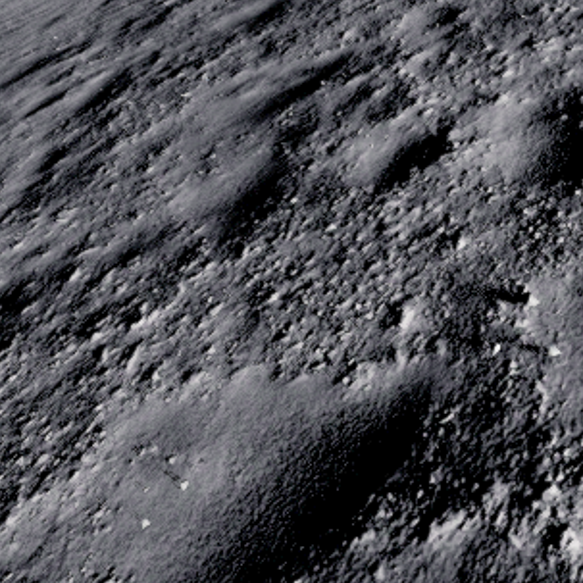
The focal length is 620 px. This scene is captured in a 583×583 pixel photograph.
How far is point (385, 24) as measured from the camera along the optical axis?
600 cm

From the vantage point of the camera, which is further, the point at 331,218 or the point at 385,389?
the point at 331,218

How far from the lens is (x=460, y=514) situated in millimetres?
2146

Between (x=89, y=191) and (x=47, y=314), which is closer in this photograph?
(x=47, y=314)

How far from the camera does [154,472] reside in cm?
293

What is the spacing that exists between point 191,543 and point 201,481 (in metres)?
0.29

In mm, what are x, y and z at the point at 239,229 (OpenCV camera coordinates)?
(-322, -402, 4223)

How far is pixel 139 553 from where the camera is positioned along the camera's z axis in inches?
104

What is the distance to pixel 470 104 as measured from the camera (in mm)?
4274

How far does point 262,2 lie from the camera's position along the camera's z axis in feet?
26.4

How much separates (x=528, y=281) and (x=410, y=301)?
23.0 inches

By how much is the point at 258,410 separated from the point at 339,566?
92 centimetres

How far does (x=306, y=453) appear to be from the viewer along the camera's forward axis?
8.68 feet

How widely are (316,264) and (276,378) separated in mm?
833

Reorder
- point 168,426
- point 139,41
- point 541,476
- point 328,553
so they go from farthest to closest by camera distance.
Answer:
1. point 139,41
2. point 168,426
3. point 328,553
4. point 541,476

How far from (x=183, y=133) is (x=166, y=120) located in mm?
528

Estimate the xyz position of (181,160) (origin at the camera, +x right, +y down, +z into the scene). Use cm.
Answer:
(-89, -109, 543)

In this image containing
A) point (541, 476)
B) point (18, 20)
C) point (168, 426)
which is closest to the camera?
point (541, 476)

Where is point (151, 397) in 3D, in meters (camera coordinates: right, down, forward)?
(-0.72, 0.56, 3.34)

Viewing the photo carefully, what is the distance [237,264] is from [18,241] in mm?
2486

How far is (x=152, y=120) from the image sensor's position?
641cm

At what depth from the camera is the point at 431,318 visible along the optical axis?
2.93 metres

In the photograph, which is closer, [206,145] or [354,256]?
[354,256]
